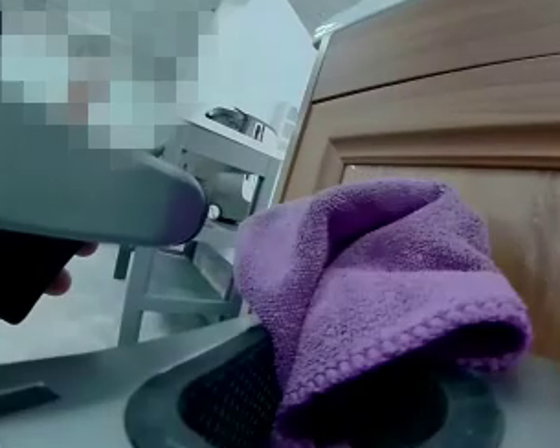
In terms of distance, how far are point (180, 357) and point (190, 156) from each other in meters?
0.910

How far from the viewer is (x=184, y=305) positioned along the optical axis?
95.9 cm

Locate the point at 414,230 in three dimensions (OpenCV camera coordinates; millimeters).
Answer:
(46, 3, 90)

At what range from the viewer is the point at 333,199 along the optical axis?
0.323 ft

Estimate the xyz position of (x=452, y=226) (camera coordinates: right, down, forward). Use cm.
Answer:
(6.1, 0.3, 8.8)

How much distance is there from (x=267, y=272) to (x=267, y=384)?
3.8 centimetres

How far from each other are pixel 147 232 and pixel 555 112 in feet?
0.508

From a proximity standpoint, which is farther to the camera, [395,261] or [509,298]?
[395,261]

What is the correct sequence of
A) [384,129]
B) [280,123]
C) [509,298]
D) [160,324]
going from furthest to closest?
[280,123] > [160,324] > [384,129] > [509,298]

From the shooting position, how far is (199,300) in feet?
3.273

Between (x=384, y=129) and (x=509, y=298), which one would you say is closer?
(x=509, y=298)

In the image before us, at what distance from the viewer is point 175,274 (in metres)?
1.208

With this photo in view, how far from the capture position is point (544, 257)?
3.09 inches

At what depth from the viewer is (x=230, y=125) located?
99.20 inches

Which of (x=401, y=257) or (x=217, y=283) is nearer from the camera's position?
(x=401, y=257)

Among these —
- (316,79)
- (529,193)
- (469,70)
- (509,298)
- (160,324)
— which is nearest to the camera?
(509,298)

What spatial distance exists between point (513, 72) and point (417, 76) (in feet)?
0.184

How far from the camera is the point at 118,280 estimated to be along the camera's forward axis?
133.4cm

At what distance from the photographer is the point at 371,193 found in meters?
0.098

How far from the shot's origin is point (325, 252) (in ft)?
0.313

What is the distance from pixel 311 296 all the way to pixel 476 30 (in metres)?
0.156

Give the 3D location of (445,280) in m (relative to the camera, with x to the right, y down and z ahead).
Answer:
(0.046, 0.017, 0.071)

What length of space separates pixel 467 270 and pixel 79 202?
0.368ft
